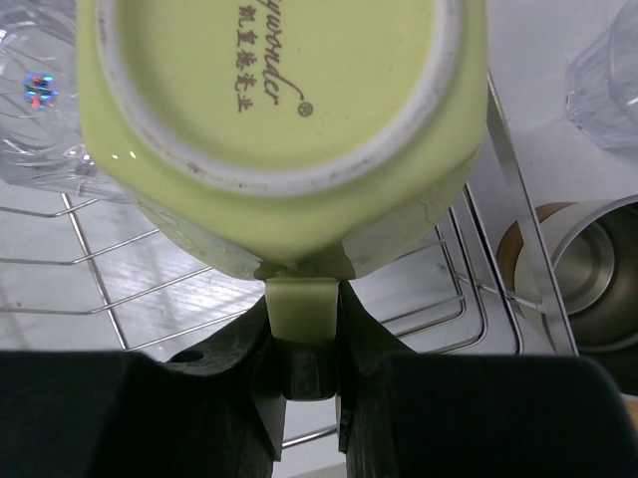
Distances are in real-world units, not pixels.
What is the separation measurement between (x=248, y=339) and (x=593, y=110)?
0.724ft

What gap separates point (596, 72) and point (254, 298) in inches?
9.03

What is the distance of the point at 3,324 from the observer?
0.269 metres

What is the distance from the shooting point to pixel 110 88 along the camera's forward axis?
0.176 ft

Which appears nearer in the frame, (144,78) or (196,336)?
(144,78)

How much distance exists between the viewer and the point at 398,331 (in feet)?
0.771

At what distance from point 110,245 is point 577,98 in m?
0.290

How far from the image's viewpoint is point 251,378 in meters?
0.065

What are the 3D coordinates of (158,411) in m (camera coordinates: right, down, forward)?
(-0.016, 0.017, 0.038)

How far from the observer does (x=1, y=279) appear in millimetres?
265

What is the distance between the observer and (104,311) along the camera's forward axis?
25.8 cm

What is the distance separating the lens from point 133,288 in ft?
0.831

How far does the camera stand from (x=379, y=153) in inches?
1.98

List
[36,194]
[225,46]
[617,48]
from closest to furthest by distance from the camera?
[225,46], [617,48], [36,194]

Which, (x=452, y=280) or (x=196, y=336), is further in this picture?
(x=196, y=336)

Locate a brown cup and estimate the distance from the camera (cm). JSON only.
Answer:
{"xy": [573, 264], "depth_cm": 21.9}

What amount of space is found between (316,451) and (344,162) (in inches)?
9.76

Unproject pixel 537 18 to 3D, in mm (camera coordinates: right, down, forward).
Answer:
(114, -118, 210)
